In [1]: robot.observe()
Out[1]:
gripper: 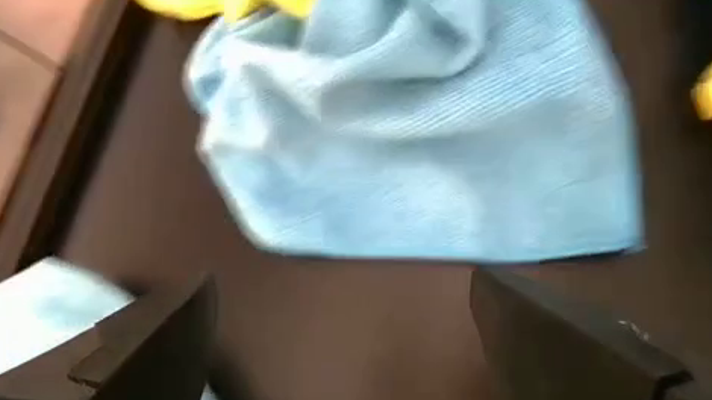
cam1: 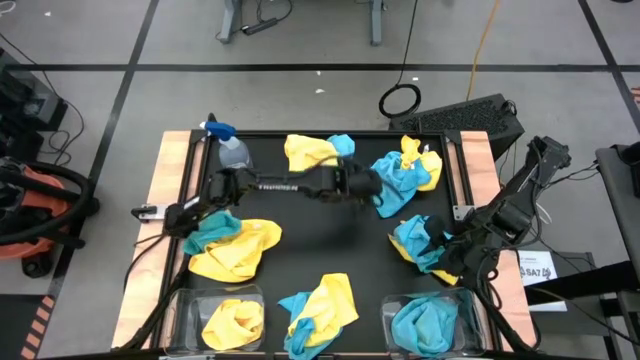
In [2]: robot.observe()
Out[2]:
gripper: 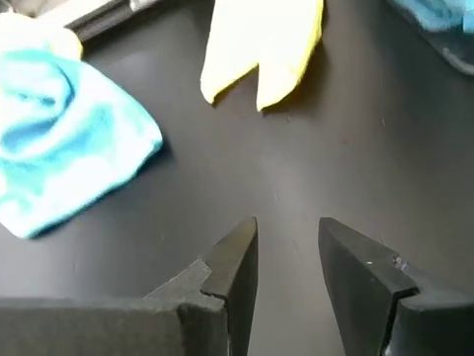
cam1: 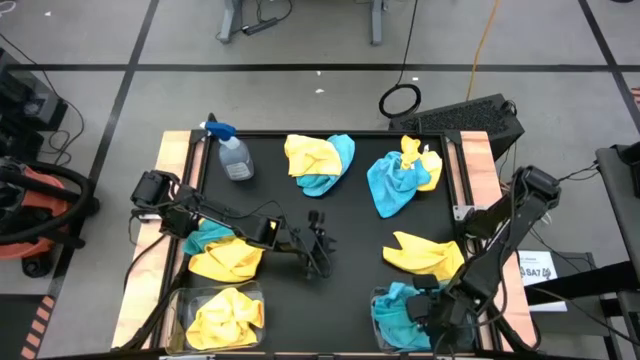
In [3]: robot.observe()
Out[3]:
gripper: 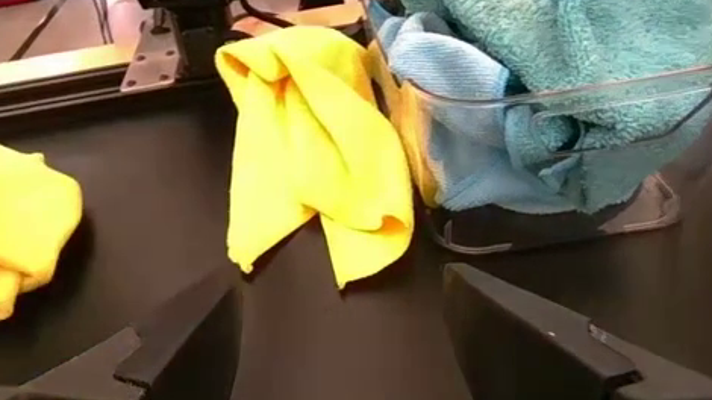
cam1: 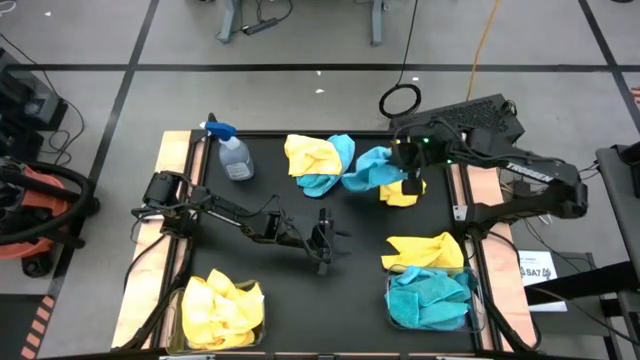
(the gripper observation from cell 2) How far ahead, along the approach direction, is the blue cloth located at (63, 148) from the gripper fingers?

20.0 cm

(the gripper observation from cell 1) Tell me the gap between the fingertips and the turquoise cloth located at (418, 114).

11.8 cm

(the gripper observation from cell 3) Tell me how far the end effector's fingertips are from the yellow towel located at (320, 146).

22.7 cm

